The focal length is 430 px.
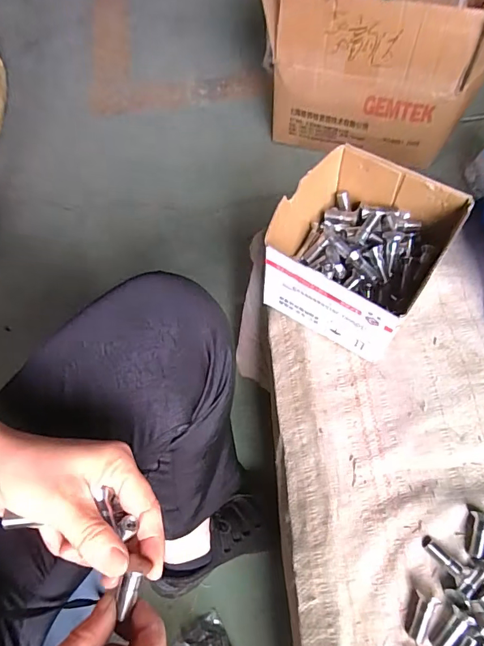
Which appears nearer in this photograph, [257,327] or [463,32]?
[257,327]

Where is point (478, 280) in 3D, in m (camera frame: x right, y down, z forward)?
(0.243, -0.038, 0.462)

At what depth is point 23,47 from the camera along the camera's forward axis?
1.360 m

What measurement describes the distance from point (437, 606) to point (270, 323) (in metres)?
0.288

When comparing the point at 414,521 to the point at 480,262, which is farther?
the point at 480,262

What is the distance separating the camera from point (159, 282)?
1.185ft

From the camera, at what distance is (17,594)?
12.85 inches

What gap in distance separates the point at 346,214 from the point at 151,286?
0.220 m

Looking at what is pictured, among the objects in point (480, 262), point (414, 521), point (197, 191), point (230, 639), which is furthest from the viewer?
point (197, 191)

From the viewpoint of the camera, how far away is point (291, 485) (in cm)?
36.9

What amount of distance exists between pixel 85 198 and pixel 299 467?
850 mm

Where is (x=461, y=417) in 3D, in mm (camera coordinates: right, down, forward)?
(197, 88, 379)

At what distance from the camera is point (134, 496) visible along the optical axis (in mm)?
251

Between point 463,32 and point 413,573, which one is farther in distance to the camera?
point 463,32

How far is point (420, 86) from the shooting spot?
87.3cm

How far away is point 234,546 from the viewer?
1.737 ft

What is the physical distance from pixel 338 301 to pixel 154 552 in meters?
0.242

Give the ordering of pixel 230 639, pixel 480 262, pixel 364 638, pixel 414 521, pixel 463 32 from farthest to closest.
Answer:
1. pixel 463 32
2. pixel 230 639
3. pixel 480 262
4. pixel 414 521
5. pixel 364 638

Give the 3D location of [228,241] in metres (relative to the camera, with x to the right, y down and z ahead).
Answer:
(-0.027, -0.148, 0.899)

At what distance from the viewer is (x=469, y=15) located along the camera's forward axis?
791 millimetres

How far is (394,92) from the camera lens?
892 millimetres

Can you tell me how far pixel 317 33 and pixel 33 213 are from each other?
26.08 inches

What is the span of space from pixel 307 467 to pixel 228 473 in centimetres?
14.5
